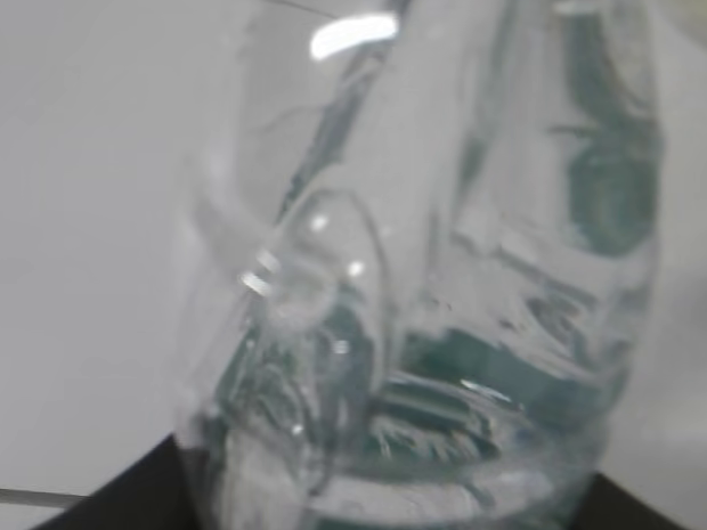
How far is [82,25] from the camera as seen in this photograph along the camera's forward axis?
0.272 metres

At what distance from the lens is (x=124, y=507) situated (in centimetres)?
7.1

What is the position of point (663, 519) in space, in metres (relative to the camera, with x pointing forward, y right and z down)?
(0.072, 0.039, 0.032)

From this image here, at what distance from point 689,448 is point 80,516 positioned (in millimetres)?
171

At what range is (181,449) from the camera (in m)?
0.085

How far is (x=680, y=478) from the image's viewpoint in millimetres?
171

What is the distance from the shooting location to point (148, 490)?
75 mm

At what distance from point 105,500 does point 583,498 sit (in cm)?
6.2

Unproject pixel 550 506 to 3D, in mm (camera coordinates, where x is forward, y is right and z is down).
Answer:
(75, 26, 32)

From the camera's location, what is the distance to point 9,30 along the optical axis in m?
0.269

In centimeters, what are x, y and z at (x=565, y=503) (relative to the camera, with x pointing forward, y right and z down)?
(7.4, 2.8, 3.1)

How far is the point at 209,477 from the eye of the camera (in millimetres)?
82

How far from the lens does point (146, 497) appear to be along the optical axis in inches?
2.88

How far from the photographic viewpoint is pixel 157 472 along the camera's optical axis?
79mm

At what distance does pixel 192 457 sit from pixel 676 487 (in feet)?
0.509

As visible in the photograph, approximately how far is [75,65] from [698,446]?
0.983 ft
